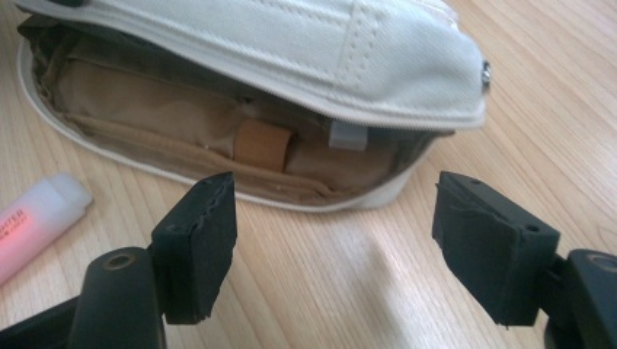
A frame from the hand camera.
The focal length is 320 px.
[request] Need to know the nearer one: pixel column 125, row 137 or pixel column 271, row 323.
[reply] pixel column 271, row 323
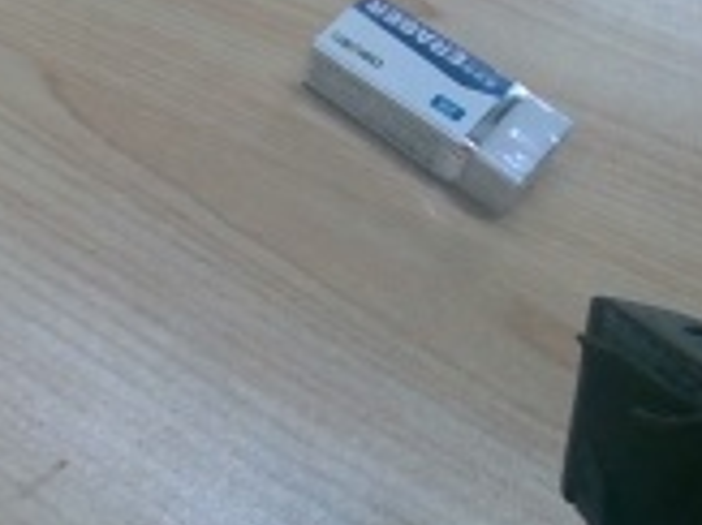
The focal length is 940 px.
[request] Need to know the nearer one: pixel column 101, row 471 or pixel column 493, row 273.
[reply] pixel column 101, row 471
